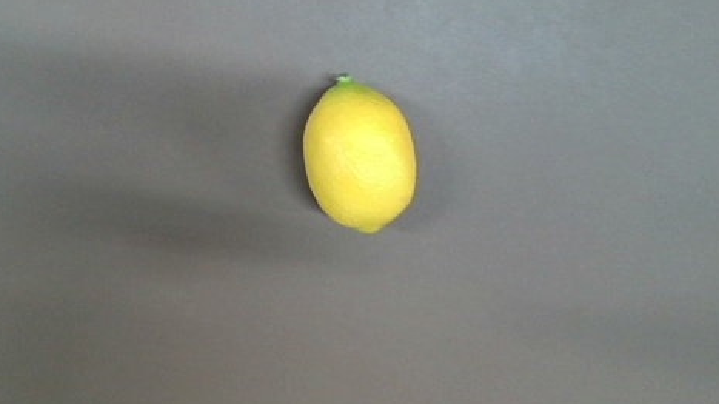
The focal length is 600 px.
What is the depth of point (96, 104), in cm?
39.6
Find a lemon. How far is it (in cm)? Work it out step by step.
Pixel: (357, 147)
Edges: (329, 216), (389, 101)
Span in pixels = √((389 - 329)² + (216 - 101)²) = 130 px
Physical span ≈ 7.5 cm
Distance = focal length · physical span / span in pixels = 600 · 7.5 / 130 = 34.6 cm
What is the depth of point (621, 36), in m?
0.364
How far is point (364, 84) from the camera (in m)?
0.382
